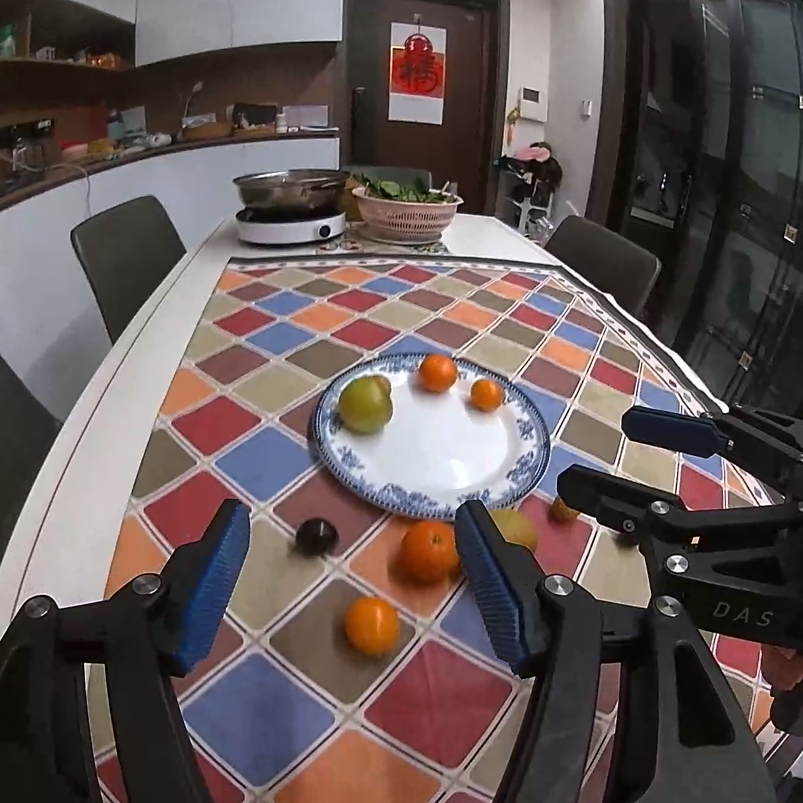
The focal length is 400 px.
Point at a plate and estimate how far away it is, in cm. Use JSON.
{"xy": [441, 454], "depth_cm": 34.1}
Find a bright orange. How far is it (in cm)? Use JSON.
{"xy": [373, 622], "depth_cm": 20.4}
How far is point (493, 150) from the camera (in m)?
1.905
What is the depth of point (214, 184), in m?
1.674
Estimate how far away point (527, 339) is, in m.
0.512
